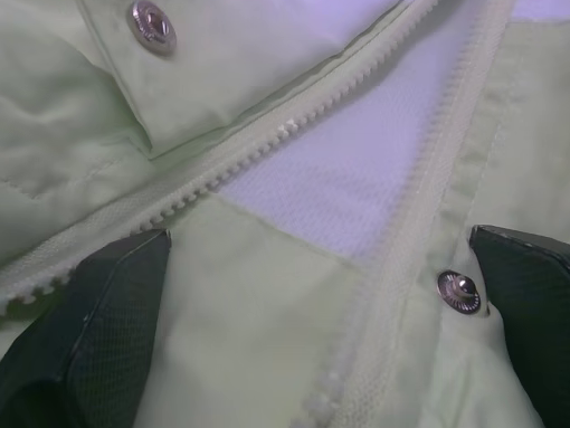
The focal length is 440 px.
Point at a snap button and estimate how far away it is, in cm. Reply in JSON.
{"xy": [152, 26], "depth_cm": 9.5}
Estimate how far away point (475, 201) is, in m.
0.103
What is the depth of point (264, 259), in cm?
9.8
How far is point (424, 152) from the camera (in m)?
0.111
